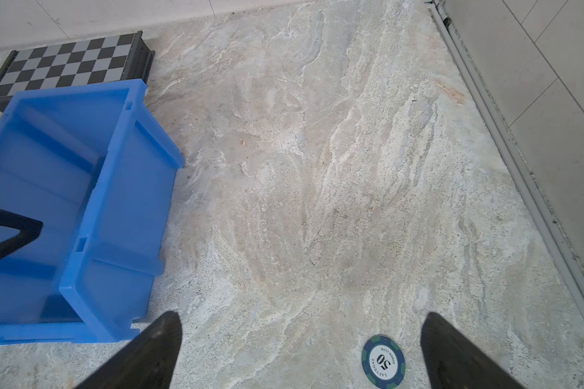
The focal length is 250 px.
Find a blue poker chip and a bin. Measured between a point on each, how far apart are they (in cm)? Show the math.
Blue poker chip: pixel (383, 360), depth ≈ 23.7 cm
Bin: pixel (115, 195), depth ≈ 24.7 cm
Gap in the image plane ≈ 30.1 cm
Depth gap = 24.7 - 23.7 = 1.0 cm
Total distance = √(gap in the image plane² + depth gap²) = √(30.1² + 1.0²) = 30.1 cm
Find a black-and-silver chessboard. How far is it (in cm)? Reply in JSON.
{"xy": [69, 61], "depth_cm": 43.3}
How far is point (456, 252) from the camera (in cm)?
27.1
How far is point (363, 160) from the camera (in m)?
0.330
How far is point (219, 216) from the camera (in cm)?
31.6
